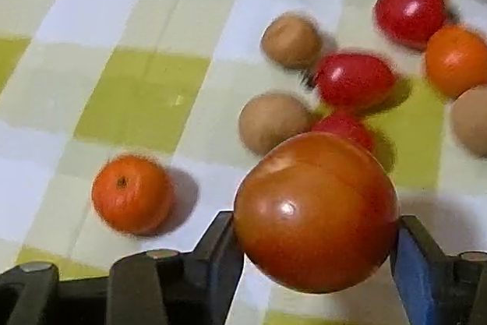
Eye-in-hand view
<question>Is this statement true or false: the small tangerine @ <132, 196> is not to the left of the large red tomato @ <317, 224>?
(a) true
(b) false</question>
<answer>b</answer>
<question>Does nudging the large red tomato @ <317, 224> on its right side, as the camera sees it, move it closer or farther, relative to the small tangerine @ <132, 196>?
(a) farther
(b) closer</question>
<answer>b</answer>
